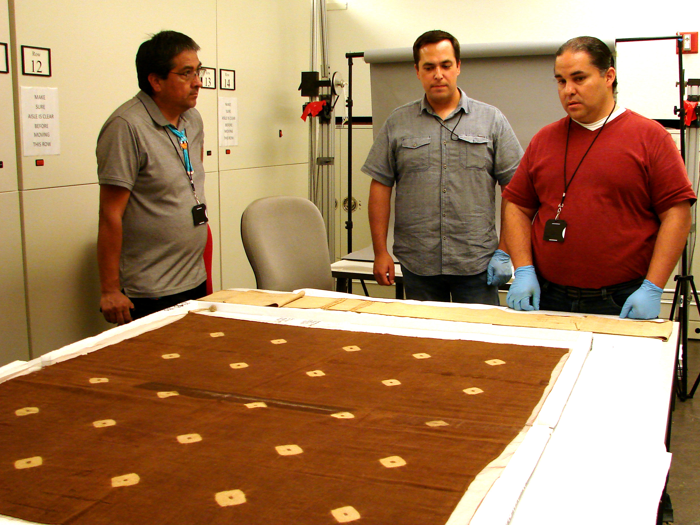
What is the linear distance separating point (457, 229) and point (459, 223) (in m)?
0.02

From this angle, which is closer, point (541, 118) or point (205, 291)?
point (205, 291)

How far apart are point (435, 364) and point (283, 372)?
310mm

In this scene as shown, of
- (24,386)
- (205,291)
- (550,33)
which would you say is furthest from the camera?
(550,33)

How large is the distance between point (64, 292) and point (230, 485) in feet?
6.92

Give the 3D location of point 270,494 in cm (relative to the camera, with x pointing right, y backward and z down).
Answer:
(-10, -84, 30)

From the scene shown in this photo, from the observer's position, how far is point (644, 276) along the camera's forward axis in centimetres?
182

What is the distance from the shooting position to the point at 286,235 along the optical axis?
2625 mm

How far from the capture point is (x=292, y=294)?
1955mm

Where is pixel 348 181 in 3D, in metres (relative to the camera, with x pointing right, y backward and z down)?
(-0.01, -4.39, -0.55)

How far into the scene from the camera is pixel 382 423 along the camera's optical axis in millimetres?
1056

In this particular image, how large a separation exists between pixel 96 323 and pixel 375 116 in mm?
1910

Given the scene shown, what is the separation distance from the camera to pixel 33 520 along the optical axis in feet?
2.60

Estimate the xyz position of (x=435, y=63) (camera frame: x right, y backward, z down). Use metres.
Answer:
(0.31, -2.36, -0.72)

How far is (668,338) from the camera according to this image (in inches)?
58.4

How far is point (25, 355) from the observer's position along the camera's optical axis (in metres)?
2.55

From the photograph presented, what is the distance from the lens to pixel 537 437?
3.23 feet

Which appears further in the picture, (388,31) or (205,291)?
(388,31)

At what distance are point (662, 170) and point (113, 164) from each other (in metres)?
1.60

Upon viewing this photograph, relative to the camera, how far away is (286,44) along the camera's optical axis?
14.8 feet

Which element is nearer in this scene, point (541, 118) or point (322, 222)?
point (322, 222)

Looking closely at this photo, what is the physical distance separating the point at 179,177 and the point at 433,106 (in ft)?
3.24

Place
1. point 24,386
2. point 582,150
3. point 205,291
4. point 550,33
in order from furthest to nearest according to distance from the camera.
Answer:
point 550,33 > point 205,291 > point 582,150 > point 24,386
